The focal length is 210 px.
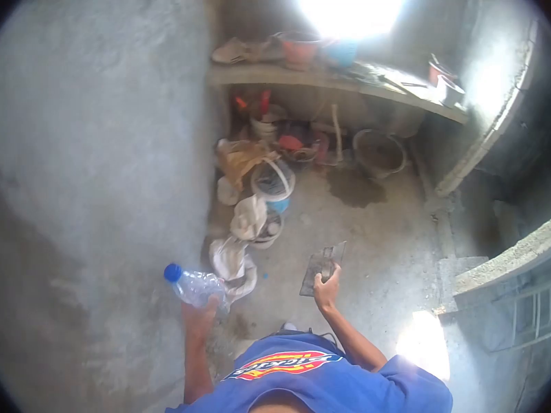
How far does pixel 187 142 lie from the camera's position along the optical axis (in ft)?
3.540

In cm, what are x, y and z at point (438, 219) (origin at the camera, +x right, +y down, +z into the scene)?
(159.8, 12.5, 162.4)

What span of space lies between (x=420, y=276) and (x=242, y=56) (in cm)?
212.6

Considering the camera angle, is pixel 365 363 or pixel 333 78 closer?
pixel 365 363

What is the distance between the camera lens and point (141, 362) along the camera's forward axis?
0.575m

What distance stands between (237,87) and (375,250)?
71.06 inches

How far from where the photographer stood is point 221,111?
1611mm

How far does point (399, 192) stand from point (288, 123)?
1191 mm

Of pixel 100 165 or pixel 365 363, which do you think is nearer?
pixel 365 363

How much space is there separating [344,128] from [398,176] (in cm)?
71.0

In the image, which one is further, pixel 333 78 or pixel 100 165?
pixel 333 78

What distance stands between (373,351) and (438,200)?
195.9 cm

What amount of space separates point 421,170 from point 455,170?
1.267 feet

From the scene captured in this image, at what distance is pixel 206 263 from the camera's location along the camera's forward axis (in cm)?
149.1

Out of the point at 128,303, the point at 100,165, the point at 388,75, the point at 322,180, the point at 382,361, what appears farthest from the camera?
the point at 322,180

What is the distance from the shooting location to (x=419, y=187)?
69.28 inches

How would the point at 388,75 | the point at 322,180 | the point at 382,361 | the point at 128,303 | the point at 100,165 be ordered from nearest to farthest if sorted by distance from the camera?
the point at 382,361
the point at 100,165
the point at 128,303
the point at 388,75
the point at 322,180

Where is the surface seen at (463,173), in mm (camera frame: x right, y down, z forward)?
(1830, -318, 1440)

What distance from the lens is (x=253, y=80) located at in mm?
1138

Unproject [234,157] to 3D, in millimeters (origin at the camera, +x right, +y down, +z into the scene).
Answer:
(-297, -349, 1482)

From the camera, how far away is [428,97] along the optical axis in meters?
1.063

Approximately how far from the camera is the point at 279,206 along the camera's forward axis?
5.078 ft

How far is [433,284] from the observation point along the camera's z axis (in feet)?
4.312
